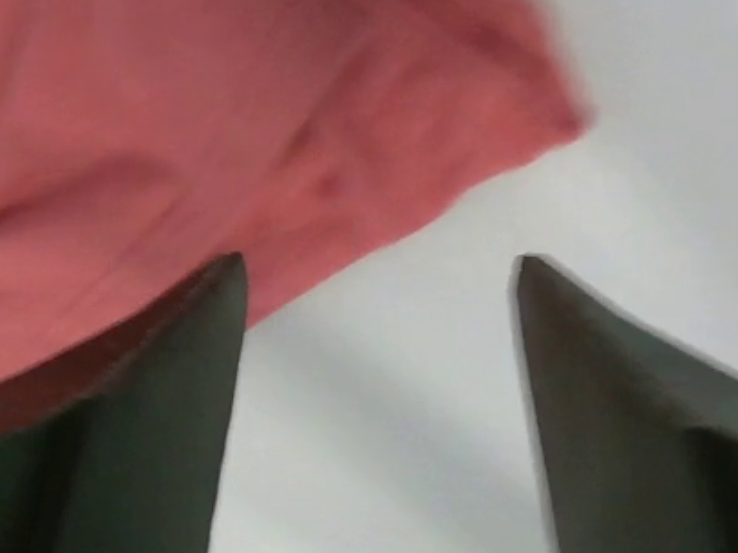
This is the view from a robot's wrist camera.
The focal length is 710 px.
how far away is point (116, 234) from the camera in this shot
Measure in mm.
Around 281 mm.
What's the camera depth reading for point (293, 313)? Measure in mm.
Around 303 mm.
Which sits in front relative to the camera, point (366, 161) or point (105, 378)?
Point (105, 378).
What's the spatial distance between point (366, 161) and point (105, 378)? Measure in mm.
Around 180 mm.
